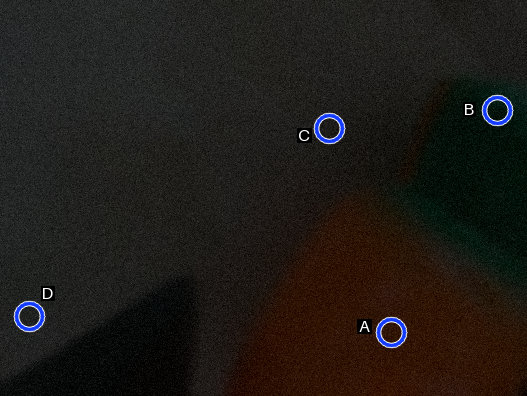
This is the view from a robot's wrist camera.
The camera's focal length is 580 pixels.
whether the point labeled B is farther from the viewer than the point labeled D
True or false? false
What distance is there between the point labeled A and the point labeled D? Around 7.4 centimeters.
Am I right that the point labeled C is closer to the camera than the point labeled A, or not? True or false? false
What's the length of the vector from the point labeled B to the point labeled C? 3.7 centimeters or so.
